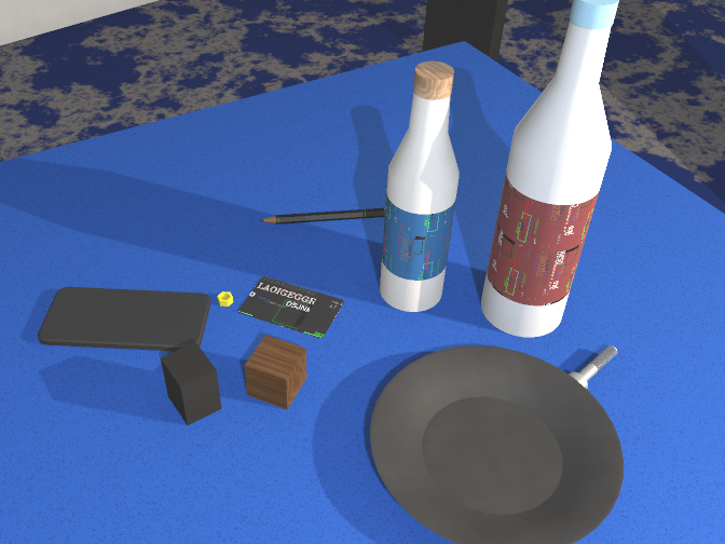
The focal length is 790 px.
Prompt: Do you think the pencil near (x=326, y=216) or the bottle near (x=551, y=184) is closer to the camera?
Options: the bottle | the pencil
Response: the bottle

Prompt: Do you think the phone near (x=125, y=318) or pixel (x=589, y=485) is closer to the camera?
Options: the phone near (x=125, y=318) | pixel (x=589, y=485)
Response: pixel (x=589, y=485)

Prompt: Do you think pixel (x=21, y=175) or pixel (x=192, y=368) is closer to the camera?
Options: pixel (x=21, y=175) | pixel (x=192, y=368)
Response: pixel (x=192, y=368)

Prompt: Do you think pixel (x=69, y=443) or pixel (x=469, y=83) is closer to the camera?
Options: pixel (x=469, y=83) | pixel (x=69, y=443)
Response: pixel (x=69, y=443)

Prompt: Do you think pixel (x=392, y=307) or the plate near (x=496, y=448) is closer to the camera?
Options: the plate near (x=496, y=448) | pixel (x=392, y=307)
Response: the plate near (x=496, y=448)

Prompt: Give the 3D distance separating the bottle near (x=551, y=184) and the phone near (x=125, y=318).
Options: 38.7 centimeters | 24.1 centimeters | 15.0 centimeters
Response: 38.7 centimeters

